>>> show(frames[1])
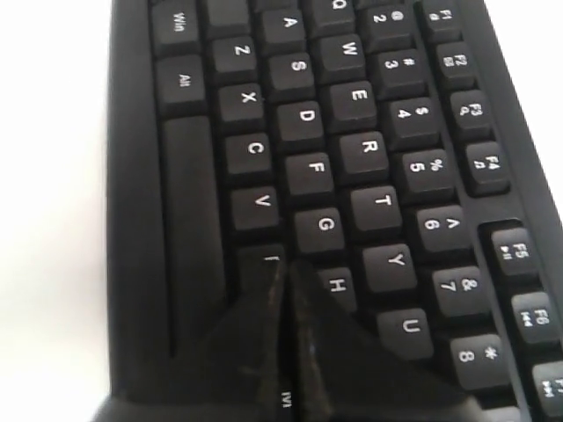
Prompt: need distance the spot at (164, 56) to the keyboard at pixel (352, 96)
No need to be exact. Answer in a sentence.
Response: Taking depth into account, the spot at (164, 56) and the keyboard at pixel (352, 96) are 7 centimetres apart.

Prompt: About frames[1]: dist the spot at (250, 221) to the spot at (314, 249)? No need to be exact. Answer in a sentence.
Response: The vector from the spot at (250, 221) to the spot at (314, 249) has a length of 2 centimetres.

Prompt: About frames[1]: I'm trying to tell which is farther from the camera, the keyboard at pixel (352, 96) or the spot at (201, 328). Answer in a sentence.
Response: Between the keyboard at pixel (352, 96) and the spot at (201, 328), the one lying at greater depth is the keyboard at pixel (352, 96).

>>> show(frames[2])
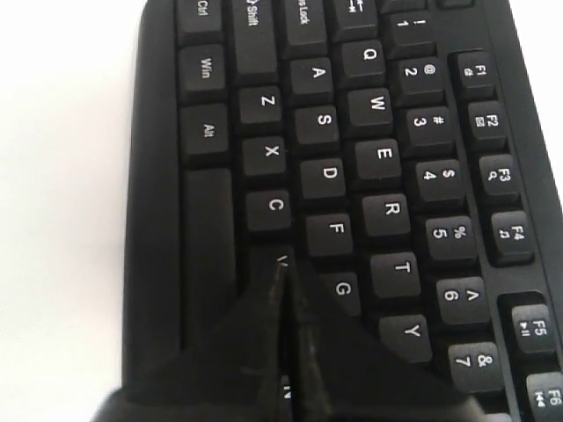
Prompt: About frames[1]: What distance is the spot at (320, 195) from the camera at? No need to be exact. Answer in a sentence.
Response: Looking through the camera, the spot at (320, 195) is about 14 centimetres away.

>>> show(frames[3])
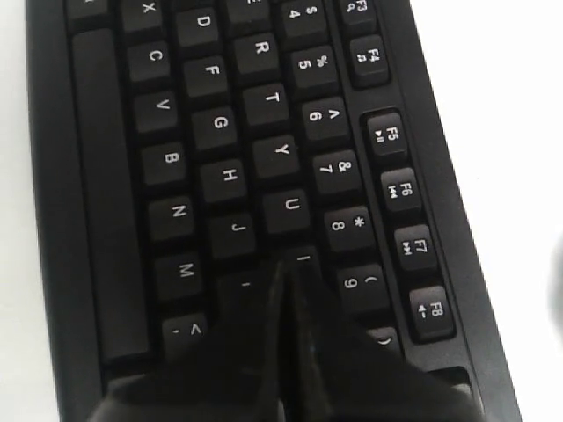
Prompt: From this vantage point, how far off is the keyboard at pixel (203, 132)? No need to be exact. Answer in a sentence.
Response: From where the picture was taken, the keyboard at pixel (203, 132) is about 15 centimetres away.

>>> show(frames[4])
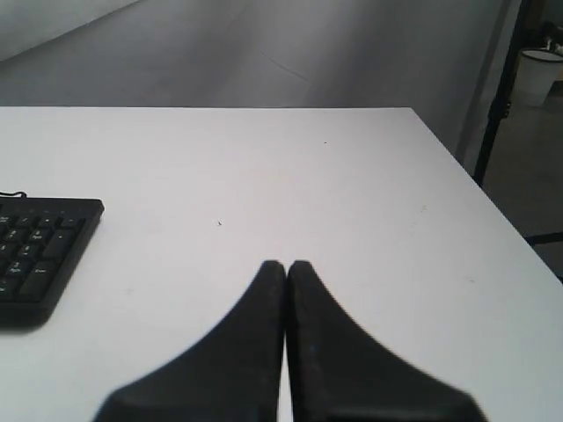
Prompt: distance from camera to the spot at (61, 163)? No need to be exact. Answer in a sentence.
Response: Relative to the camera, the spot at (61, 163) sits at a depth of 51 centimetres.

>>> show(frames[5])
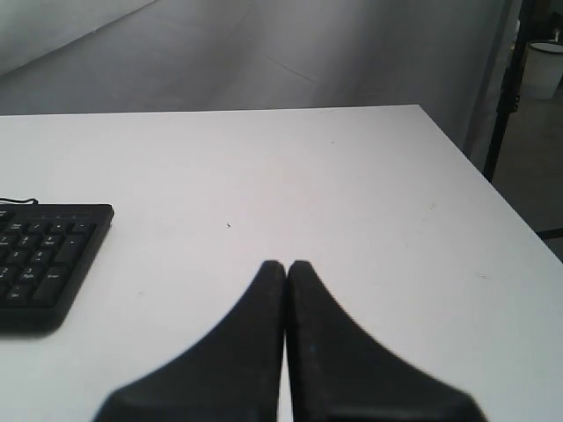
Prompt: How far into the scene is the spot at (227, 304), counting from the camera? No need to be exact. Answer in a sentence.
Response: The spot at (227, 304) is at a depth of 35 centimetres.

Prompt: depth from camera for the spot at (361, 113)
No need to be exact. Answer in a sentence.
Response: The spot at (361, 113) appears at a camera distance of 67 centimetres.

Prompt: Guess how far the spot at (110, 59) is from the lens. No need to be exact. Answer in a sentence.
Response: Along the camera's viewing axis, the spot at (110, 59) is 83 centimetres out.

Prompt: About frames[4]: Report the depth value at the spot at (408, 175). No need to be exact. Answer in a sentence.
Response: The range from the camera to the spot at (408, 175) is 53 centimetres.

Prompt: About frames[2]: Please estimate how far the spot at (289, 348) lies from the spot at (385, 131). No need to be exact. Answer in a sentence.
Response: The straight-line distance between the spot at (289, 348) and the spot at (385, 131) is 8 centimetres.

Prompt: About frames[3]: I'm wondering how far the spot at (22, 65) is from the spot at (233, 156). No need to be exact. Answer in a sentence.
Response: In the real scene, the spot at (233, 156) and the spot at (22, 65) are separated by 10 centimetres, point to point.

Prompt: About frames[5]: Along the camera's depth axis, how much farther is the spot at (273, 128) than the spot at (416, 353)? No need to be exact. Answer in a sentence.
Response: Seen from the camera, the spot at (273, 128) lies further off than the spot at (416, 353) by about 30 centimetres.

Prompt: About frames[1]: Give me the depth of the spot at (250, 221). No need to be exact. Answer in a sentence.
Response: The spot at (250, 221) has a depth from the camera of 14 centimetres.

